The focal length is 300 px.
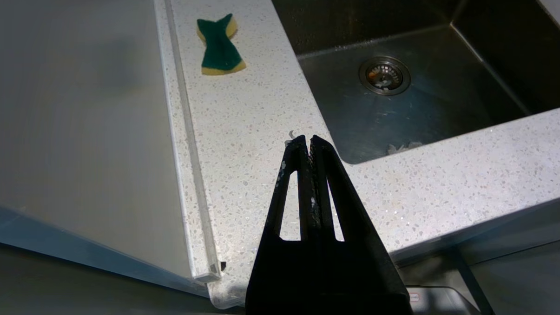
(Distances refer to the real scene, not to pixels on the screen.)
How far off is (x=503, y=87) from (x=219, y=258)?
0.72 m

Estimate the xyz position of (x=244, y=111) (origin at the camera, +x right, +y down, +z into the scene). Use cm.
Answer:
(-4.6, -5.8, 38.6)

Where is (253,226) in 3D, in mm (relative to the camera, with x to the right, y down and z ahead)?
(-28, 74, 320)

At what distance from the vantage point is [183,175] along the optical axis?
0.30m

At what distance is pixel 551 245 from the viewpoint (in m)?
0.72

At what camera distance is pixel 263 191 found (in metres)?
0.34

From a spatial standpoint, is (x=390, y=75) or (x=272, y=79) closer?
(x=272, y=79)

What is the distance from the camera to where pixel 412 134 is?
0.64 metres

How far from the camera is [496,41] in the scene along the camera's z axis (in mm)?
660

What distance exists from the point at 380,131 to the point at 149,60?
483mm

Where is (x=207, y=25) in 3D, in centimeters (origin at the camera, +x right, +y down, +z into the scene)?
(-10.5, -19.0, 43.4)

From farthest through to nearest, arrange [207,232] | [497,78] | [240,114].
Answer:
[497,78], [240,114], [207,232]

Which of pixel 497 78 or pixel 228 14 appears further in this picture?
pixel 497 78

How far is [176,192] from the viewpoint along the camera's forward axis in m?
0.28

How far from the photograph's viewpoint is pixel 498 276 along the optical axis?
2.979ft

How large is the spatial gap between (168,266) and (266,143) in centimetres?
19.5

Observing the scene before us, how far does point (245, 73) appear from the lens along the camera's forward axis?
415 mm

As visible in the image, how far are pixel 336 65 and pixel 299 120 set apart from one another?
404 millimetres

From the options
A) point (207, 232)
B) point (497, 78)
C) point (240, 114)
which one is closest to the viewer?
point (207, 232)

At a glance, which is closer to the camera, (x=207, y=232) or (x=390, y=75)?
(x=207, y=232)

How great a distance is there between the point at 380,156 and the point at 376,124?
79 millimetres

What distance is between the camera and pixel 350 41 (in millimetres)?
734

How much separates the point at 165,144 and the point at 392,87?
57.2cm
